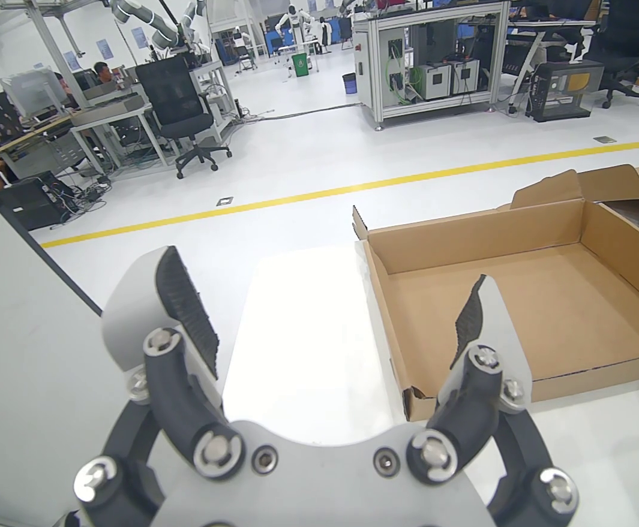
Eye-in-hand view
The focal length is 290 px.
Which is the closer of the two, the surface at (570, 222) or the surface at (602, 291)? Reply in plain English.
Weighing the surface at (570, 222) against the surface at (602, 291) for camera distance, the nearer is the surface at (602, 291).
Which is the closer of the two, the surface at (459, 290) or the surface at (164, 197)? Reply in plain English.
Weighing the surface at (459, 290) against the surface at (164, 197) for camera distance, the nearer is the surface at (459, 290).
Which is the closer of the two, the surface at (291, 116) or the surface at (19, 440)? Reply in plain English.
Weighing the surface at (291, 116) against the surface at (19, 440) for camera distance, the nearer is the surface at (19, 440).
the depth at the surface at (66, 266)? Reply in plain English.
The photo places the surface at (66, 266) at a depth of 204.0cm.
Between the surface at (291, 116) and the surface at (19, 440), how far is it? Reply in plain English.
A straight line from the surface at (19, 440) to the surface at (291, 116) would be 403.9cm long.
Roughly how far is the surface at (602, 291) from the surface at (66, 266) in the actual scene? Reply in plain English.
As the crow flies, the surface at (602, 291) to the surface at (66, 266) is 278.4cm.
